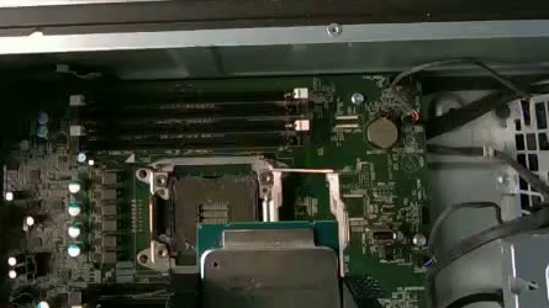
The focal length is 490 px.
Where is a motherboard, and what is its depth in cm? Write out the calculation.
Pixel: (117, 168)
Opposite edges: (6, 214), (426, 188)
Size in the image = sqrt((426 - 6)**2 + (214 - 188)**2) = 421 px
Physical size ~ 28.2 cm
Distance from the camera = focal length * physical size / size in the image = 490 * 28.2 / 421 = 32.8 cm
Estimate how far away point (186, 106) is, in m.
0.33
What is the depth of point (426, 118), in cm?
34.2
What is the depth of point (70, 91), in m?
0.34
